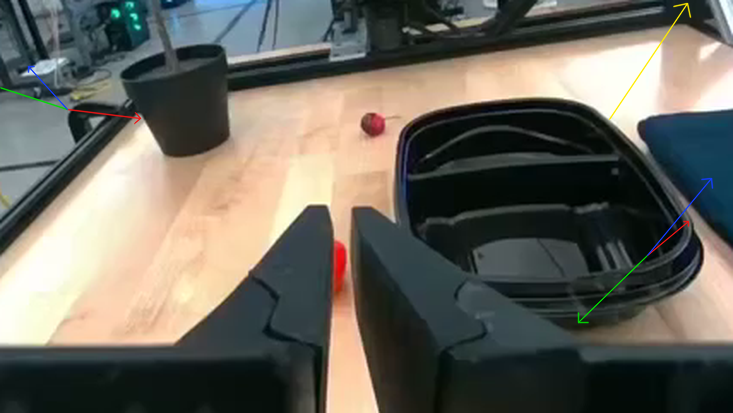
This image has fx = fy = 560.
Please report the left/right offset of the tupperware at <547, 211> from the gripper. Right 166 mm
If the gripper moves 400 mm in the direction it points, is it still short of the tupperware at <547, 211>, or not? No
